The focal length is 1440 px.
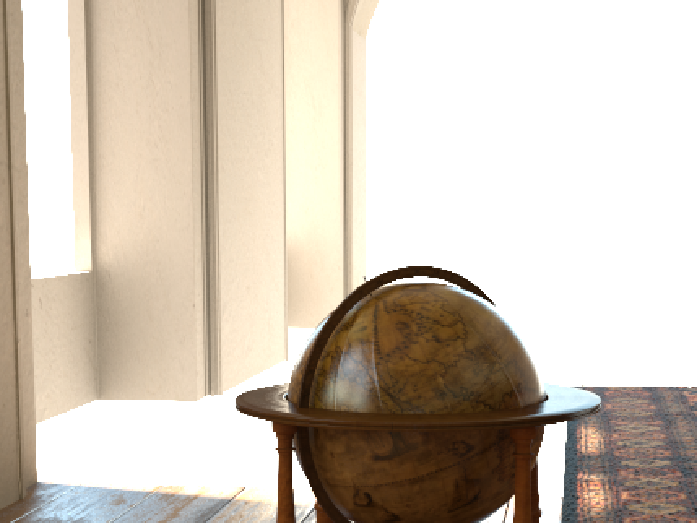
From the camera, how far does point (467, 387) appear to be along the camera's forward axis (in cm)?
470

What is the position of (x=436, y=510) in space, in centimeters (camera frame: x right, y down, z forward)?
(29, 83, 477)

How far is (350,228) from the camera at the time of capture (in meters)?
20.6

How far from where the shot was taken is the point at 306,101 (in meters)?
20.2

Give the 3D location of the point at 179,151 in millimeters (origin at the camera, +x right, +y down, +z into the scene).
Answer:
(-1452, -936, 12411)

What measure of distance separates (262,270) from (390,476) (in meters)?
10.1

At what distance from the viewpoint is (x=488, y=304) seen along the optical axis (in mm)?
5022

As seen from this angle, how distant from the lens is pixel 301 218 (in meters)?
20.3

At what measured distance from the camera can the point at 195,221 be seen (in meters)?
12.5

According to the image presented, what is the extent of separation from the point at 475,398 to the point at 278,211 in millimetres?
10969

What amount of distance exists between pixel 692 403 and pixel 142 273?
188 inches

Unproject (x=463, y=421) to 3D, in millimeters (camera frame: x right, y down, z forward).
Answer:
(358, 499, 4489)

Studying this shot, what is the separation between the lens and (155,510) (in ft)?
25.7

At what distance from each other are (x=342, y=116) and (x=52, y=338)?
9.53 meters

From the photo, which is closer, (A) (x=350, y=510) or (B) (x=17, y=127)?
(A) (x=350, y=510)

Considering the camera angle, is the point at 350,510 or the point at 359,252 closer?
the point at 350,510

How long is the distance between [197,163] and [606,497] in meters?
5.70

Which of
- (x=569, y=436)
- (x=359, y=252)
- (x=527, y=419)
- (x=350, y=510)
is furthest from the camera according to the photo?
(x=359, y=252)

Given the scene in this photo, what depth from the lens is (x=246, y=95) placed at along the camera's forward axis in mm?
14047

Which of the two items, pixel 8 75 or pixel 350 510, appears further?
pixel 8 75

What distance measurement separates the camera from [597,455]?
9.46m

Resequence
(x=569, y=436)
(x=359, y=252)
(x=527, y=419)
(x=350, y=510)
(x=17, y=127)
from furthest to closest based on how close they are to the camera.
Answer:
(x=359, y=252) → (x=569, y=436) → (x=17, y=127) → (x=350, y=510) → (x=527, y=419)

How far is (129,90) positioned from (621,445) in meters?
5.32
